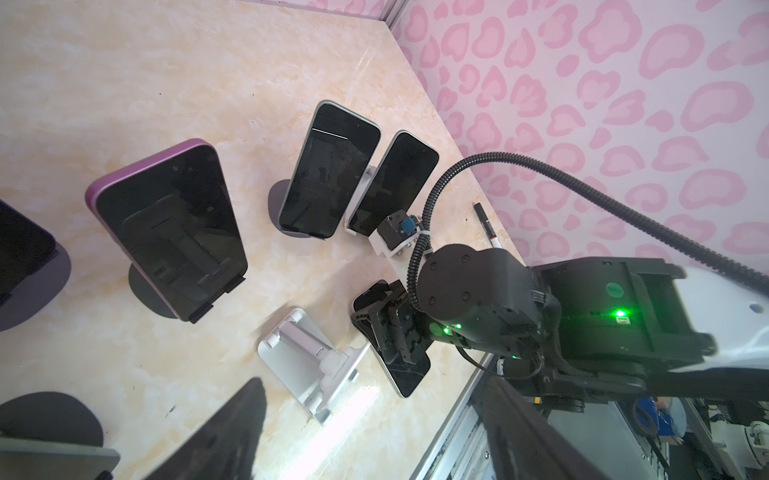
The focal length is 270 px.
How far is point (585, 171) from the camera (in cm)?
57.0
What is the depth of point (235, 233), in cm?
23.4
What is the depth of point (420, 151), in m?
0.349
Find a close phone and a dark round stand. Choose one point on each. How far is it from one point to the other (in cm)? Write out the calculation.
Close phone: pixel (161, 205), depth ≈ 16.5 cm
Dark round stand: pixel (145, 299), depth ≈ 26.0 cm
Difference in the image plane ≈ 11.7 cm
Depth difference = 26.0 - 16.5 = 9.5 cm
Total distance = sqrt(difference in the image plane^2 + depth difference^2) = sqrt(11.7^2 + 9.5^2) = 15.1 cm
